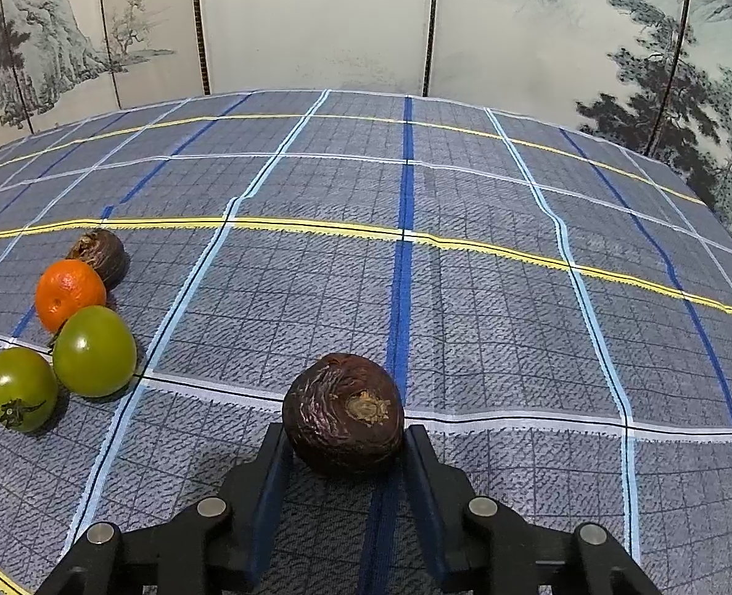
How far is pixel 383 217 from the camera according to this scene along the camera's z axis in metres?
0.22

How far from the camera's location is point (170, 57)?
2.360 ft

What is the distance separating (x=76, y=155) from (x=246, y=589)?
0.49 m

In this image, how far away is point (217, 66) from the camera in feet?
2.30

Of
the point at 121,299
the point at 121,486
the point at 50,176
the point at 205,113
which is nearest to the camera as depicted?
the point at 121,486

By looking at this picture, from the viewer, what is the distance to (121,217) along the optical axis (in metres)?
0.22

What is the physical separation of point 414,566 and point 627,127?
840mm

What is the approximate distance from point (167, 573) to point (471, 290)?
0.548 ft

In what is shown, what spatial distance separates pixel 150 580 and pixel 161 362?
0.10 m

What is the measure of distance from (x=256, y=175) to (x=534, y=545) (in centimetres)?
26.9

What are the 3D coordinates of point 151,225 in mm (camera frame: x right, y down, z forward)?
(-137, -50, 214)

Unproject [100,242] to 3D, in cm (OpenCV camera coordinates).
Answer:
(-14.0, -3.3, 16.5)

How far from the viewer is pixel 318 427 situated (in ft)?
0.33

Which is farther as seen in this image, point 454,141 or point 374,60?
point 374,60

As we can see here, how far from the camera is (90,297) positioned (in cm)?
13.9

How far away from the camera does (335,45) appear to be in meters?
0.67

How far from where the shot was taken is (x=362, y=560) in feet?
0.30

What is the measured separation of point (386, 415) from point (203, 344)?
88 millimetres

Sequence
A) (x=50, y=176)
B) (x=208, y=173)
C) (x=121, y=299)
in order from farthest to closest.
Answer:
(x=50, y=176)
(x=208, y=173)
(x=121, y=299)

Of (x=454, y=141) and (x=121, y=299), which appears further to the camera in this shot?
(x=454, y=141)

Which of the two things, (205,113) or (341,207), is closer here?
(341,207)

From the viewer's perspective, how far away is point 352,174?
0.857 feet

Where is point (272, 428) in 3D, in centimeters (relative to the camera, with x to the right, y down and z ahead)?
(-2.8, 3.9, 10.6)
